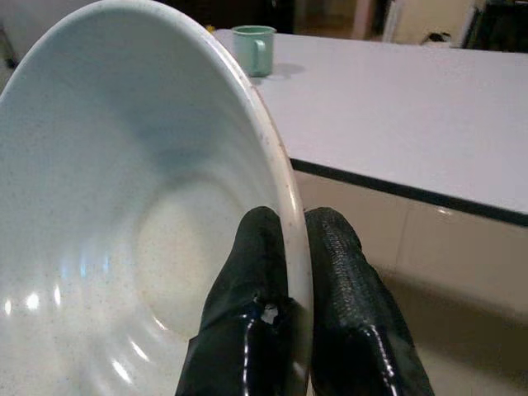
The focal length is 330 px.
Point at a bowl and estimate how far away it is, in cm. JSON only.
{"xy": [140, 142], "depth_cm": 13.2}
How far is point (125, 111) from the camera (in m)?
0.12
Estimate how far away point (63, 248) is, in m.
0.14
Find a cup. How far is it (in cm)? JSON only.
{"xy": [253, 65], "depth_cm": 56.6}
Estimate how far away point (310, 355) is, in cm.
6.1
